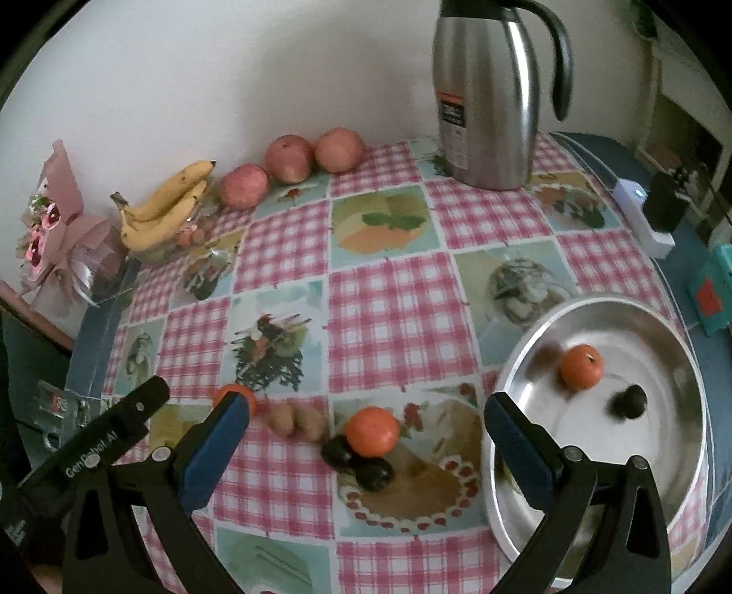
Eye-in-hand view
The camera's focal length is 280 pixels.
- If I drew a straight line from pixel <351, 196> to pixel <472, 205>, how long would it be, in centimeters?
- 15.0 cm.
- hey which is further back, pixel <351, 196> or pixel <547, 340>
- Pixel <351, 196>.
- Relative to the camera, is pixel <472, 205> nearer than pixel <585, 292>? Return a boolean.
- False
